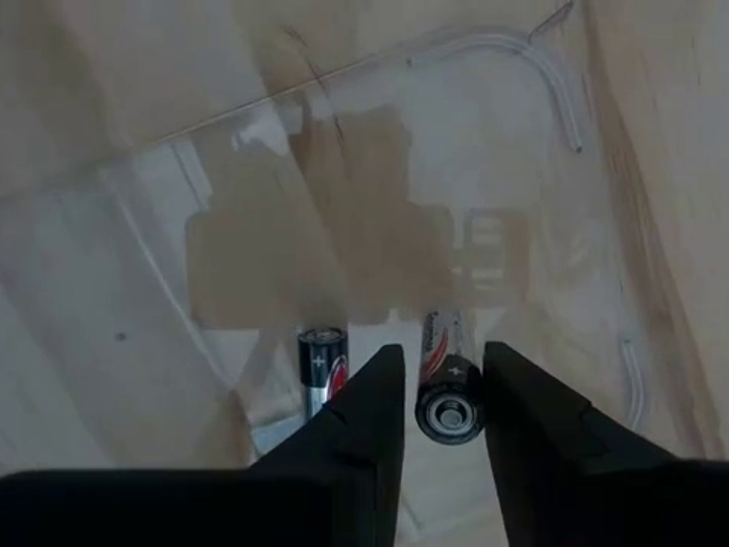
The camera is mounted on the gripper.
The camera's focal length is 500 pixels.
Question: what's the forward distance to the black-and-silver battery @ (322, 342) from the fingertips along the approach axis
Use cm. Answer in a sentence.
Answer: Measured along the approach axis, the fingertips are short of the black-and-silver battery @ (322, 342) by 3.2 centimeters.

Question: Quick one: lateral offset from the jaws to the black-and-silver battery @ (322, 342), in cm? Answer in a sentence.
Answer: The left/right gap between the gripper fingers and the black-and-silver battery @ (322, 342) measures 2.9 centimeters left.

